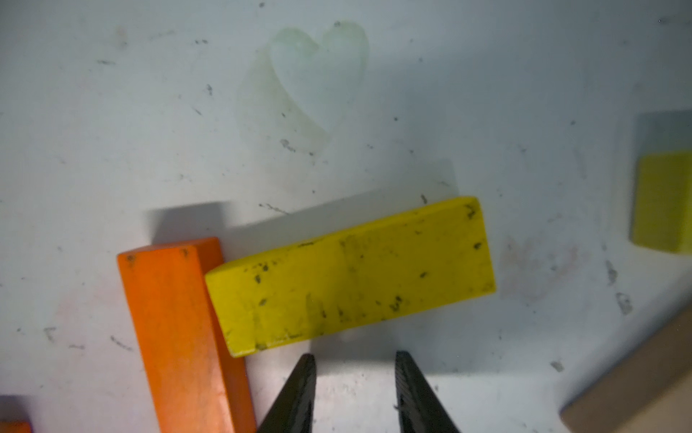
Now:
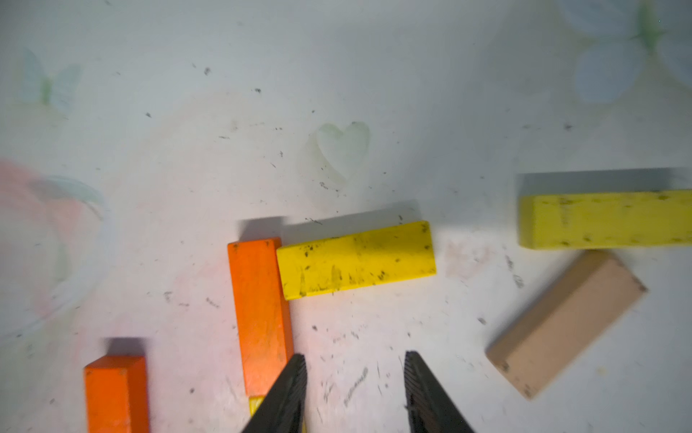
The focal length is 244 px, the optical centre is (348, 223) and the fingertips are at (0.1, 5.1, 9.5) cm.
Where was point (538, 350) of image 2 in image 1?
out of view
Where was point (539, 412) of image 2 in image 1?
out of view
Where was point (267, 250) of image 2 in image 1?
[187, 265]
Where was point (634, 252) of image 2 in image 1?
out of view
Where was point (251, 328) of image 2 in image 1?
[172, 394]
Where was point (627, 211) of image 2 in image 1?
out of view
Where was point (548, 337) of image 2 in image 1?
out of view
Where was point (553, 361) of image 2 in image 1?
out of view
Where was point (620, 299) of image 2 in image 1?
out of view
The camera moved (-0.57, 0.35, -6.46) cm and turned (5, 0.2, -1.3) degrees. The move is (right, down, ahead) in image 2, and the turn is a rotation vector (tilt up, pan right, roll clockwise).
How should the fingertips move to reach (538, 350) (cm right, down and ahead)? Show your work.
In image 1: out of view, so can't triangulate
Depth by eye ≈ 14.0 cm
Right of the camera ≈ 10.9 cm
Down from the camera ≈ 6.8 cm
Offset = (right, down, depth) − fingertips = (10.9, 6.8, 14.0) − (0.1, 5.1, 9.5) = (10.8, 1.7, 4.5) cm
If I closed now, would that point be between the fingertips? no
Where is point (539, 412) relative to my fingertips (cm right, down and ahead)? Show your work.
In image 1: out of view, so can't triangulate
Depth by eye ≈ 15.5 cm
Right of the camera ≈ 12.2 cm
Down from the camera ≈ 11.2 cm
Offset = (right, down, depth) − fingertips = (12.2, 11.2, 15.5) − (0.1, 5.1, 9.5) = (12.1, 6.1, 6.0) cm
If I closed now, would that point be between the fingertips? no
